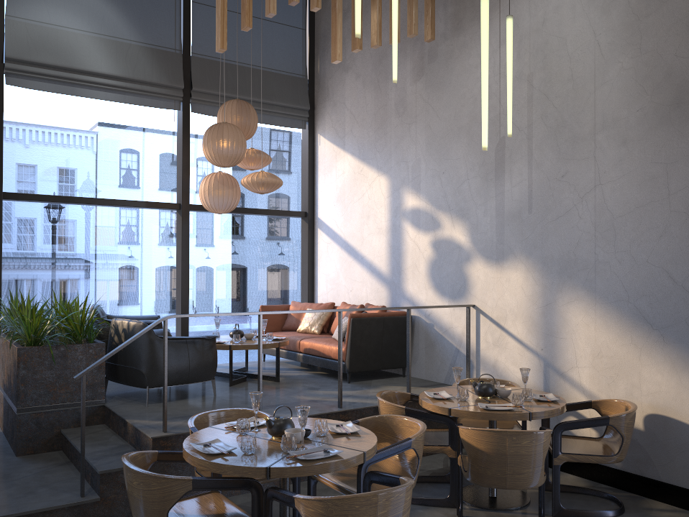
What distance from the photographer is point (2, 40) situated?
691 cm

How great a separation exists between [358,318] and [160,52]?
13.6 ft

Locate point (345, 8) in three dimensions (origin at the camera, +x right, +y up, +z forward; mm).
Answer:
(15, 3297, 8441)

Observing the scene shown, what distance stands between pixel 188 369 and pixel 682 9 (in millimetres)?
4924

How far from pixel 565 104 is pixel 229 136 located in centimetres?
332

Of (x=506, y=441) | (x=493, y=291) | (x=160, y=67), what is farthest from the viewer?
(x=160, y=67)

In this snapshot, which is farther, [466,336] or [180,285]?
[180,285]

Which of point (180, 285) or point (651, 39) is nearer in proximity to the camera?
point (651, 39)

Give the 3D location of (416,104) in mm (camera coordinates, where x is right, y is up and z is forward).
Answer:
(814, 1731, 7188)

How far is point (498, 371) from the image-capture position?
6.10 m

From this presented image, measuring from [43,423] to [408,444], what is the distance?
335 cm

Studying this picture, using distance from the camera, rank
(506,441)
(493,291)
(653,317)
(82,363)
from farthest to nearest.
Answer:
(493,291), (82,363), (653,317), (506,441)

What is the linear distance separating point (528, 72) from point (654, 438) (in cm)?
332

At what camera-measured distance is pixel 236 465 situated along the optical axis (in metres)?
3.13

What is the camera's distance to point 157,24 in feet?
25.8

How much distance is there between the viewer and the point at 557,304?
554 cm

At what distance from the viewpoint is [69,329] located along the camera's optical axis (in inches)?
230

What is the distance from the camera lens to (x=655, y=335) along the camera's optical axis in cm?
479

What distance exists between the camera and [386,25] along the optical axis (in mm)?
7686

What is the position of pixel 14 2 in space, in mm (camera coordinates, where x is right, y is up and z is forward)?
(-3588, 2786, 7009)

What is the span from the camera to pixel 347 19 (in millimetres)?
8389

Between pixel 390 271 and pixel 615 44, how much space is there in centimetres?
347

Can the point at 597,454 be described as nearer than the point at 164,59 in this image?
Yes
